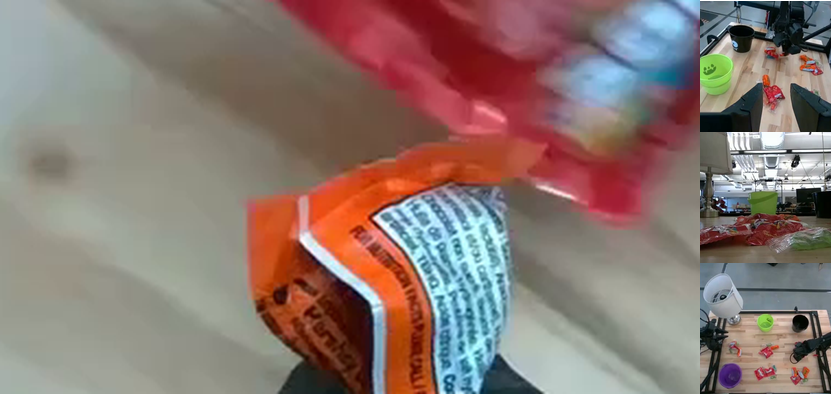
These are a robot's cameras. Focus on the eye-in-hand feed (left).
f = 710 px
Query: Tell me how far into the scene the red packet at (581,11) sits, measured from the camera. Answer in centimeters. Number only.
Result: 8
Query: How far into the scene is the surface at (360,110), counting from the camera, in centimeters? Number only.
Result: 11
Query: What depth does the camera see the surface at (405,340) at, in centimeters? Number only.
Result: 9
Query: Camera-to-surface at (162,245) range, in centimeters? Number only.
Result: 12
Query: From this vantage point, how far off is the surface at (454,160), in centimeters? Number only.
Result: 9
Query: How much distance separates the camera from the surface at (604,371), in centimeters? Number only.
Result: 12
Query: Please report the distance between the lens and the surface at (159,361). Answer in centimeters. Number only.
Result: 12
